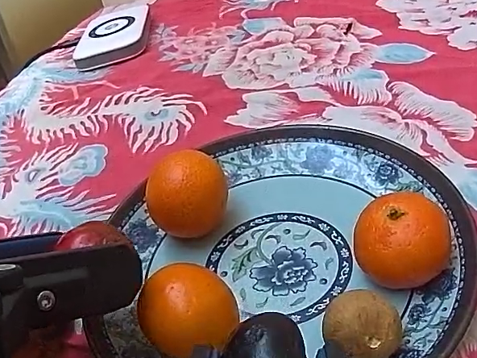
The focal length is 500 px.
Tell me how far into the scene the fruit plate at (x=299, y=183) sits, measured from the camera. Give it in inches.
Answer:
8.7
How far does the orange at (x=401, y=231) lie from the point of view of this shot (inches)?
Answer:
6.1
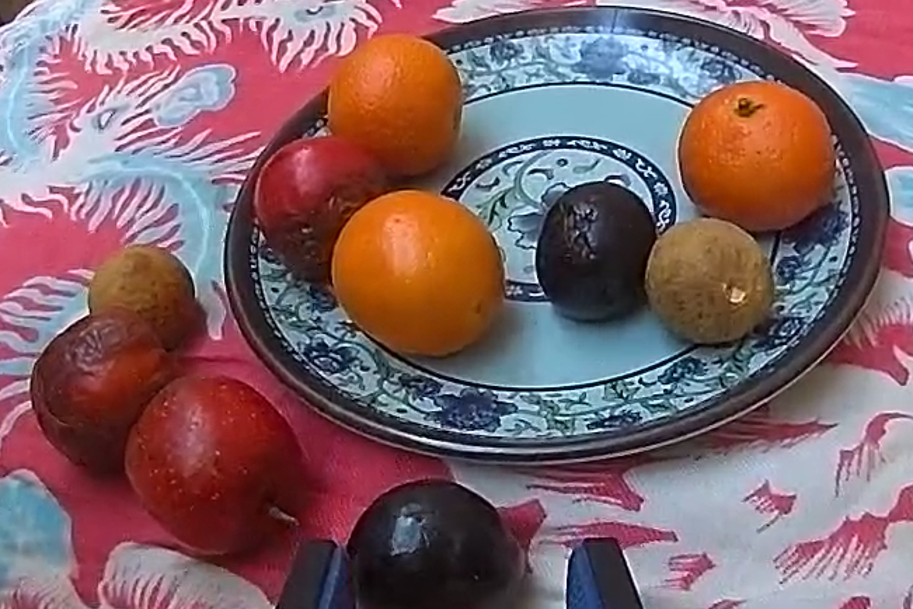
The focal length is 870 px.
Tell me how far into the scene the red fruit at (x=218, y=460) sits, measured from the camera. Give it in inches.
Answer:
5.5
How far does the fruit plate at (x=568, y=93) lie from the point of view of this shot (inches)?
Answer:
8.9
